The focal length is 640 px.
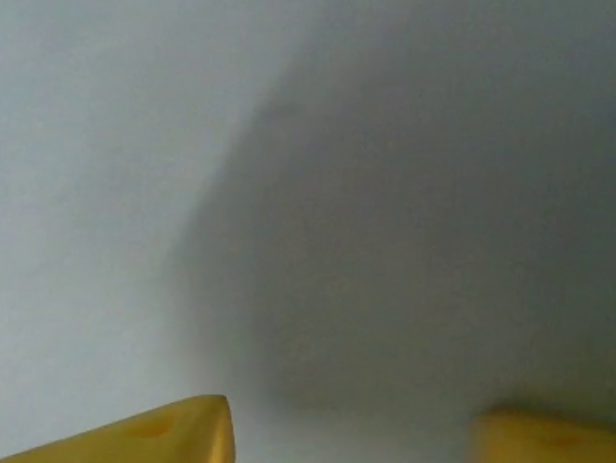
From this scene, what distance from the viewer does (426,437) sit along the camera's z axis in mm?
96

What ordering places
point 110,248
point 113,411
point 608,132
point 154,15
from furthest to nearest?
point 113,411 → point 110,248 → point 154,15 → point 608,132

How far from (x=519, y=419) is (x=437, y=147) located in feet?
0.127

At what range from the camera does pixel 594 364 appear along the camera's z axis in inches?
3.01

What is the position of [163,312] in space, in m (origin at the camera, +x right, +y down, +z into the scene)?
(-0.024, 0.013, 0.111)

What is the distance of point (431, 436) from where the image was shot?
0.095m

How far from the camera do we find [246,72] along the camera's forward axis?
0.270 ft

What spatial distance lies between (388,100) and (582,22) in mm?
23

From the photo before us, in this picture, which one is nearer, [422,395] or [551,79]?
[551,79]

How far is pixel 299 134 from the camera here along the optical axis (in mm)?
83

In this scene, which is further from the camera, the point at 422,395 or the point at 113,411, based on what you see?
the point at 113,411

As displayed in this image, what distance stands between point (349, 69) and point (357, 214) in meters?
0.019

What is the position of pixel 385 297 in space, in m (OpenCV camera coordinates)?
(0.011, 0.009, 0.088)

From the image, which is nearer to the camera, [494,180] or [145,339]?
[494,180]

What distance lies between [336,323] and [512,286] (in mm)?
27

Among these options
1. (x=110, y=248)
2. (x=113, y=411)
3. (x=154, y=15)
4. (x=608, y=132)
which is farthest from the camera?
(x=113, y=411)

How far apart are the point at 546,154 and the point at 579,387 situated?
31mm

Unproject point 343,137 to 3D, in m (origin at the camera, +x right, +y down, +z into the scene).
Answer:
(0.004, -0.012, 0.080)

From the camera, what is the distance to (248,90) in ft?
0.274

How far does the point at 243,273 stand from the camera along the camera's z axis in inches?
3.88

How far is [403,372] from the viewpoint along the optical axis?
92 millimetres

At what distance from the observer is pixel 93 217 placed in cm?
10.9

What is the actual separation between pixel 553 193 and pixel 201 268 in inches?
2.18
